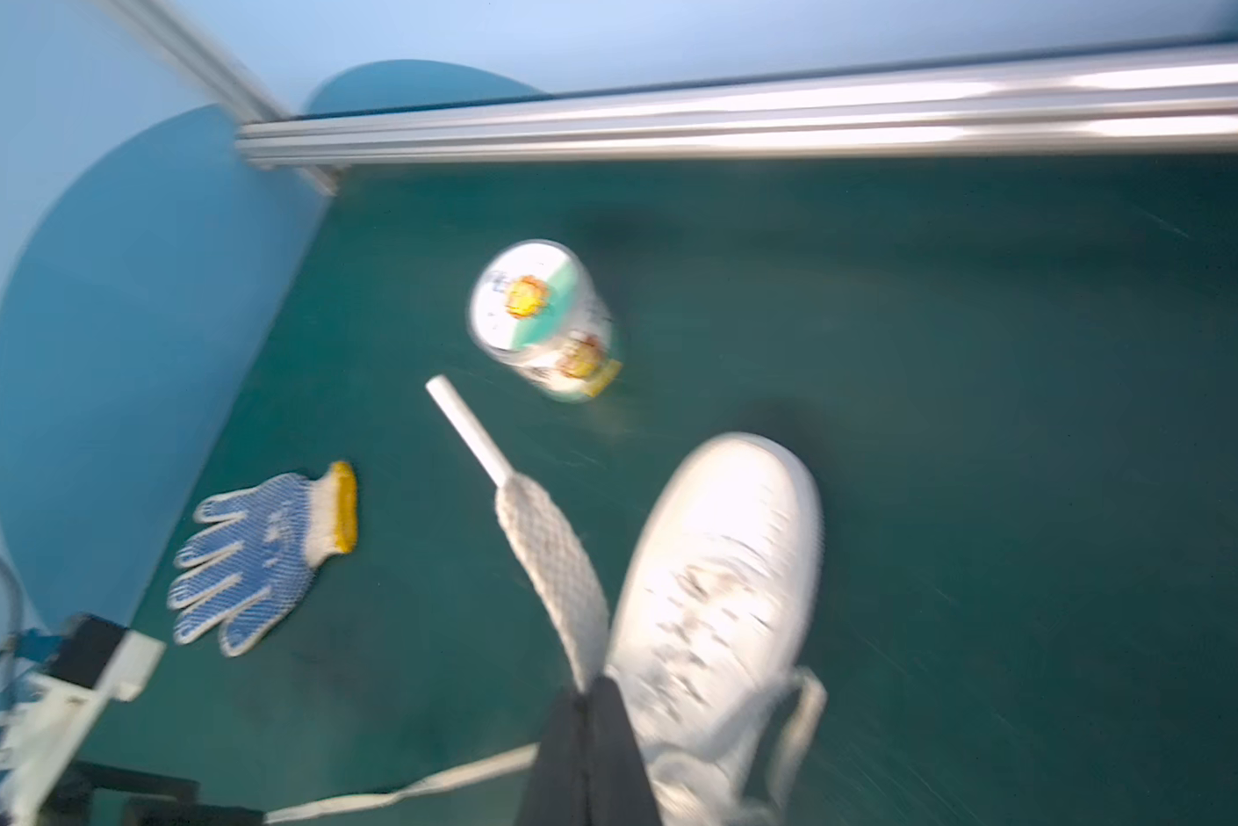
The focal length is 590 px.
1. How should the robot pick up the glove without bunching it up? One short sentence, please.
Pinch it gently by the cuff and lift it slowly, since the fabric is soft and floppy.
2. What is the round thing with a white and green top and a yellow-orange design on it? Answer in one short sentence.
It looks like a small printed container, such as a can or tub, standing on the green surface.
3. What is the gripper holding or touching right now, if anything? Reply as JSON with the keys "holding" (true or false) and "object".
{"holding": true, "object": "shoelace"}
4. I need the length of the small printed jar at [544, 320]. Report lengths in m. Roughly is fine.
0.12 metres
